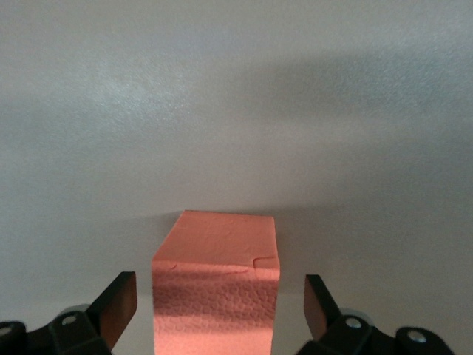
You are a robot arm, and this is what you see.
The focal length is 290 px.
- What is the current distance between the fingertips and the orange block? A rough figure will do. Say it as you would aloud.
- four centimetres
